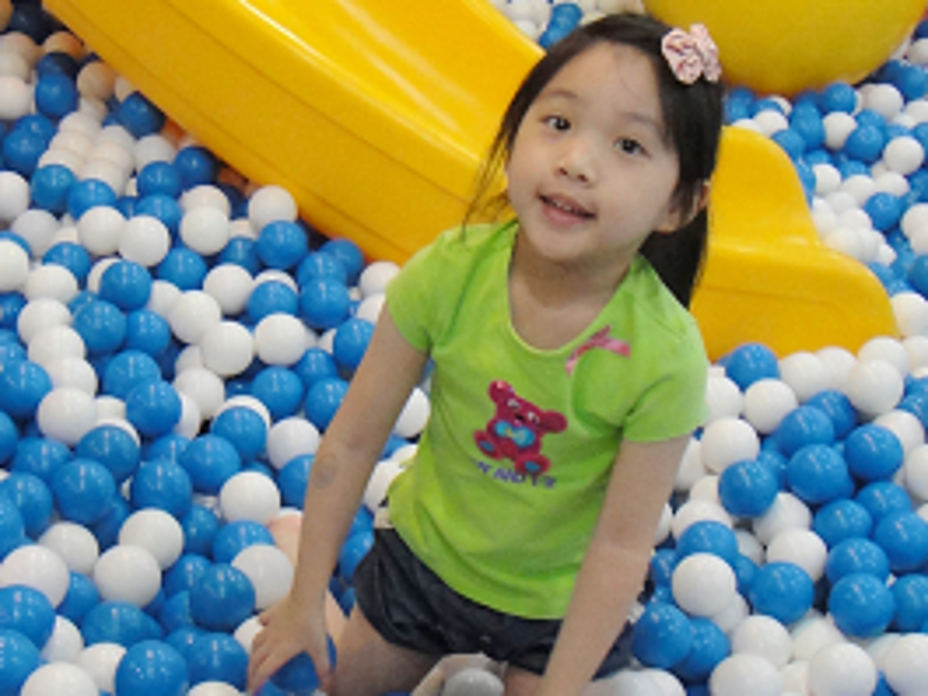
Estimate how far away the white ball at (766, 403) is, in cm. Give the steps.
Endpoints: (748, 422), (787, 384)
True span ≈ 6.5 cm
Apparent span = √((787 − 748)² + (422 − 384)²) = 54 px
Focal length ≈ 1490 px
Depth = focal length × true span ÷ apparent span = 1490 × 6.5 ÷ 54 = 179.4 cm
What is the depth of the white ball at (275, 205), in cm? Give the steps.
Endpoints: (247, 209), (298, 209)
True span ≈ 6.6 cm
Apparent span = 298 − 247 = 51 px
Depth = focal length × true span ÷ apparent span = 1490 × 6.6 ÷ 51 = 192.8 cm
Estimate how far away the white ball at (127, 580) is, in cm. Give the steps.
Endpoints: (93, 576), (161, 576)
True span ≈ 6.6 cm
Apparent span = 161 − 93 = 68 px
Depth = focal length × true span ÷ apparent span = 1490 × 6.6 ÷ 68 = 144.6 cm
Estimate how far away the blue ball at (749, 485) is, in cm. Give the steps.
Endpoints: (718, 487), (779, 487)
True span ≈ 6.6 cm
Apparent span = 779 − 718 = 61 px
Depth = focal length × true span ÷ apparent span = 1490 × 6.6 ÷ 61 = 161.2 cm
